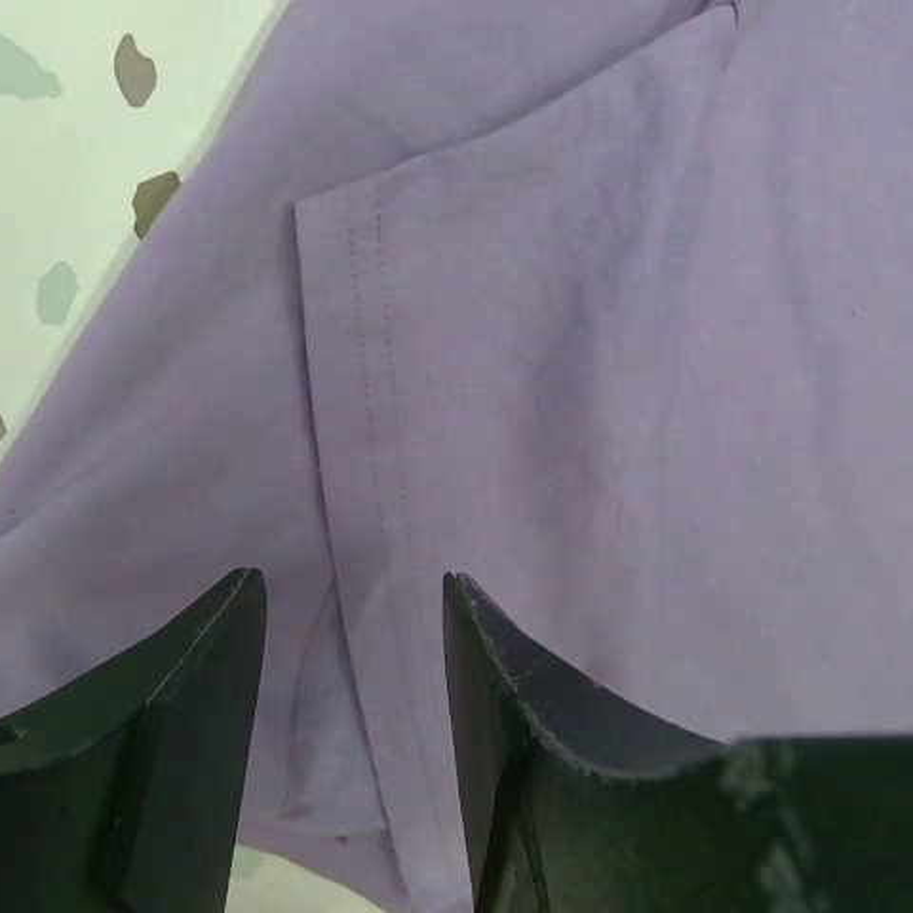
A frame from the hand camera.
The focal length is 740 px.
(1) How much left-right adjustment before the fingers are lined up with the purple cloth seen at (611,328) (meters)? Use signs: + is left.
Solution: -0.064
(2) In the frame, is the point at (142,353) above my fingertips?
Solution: yes
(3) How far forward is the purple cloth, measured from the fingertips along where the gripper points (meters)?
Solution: 0.070
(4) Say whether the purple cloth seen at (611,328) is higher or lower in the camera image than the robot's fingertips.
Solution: higher
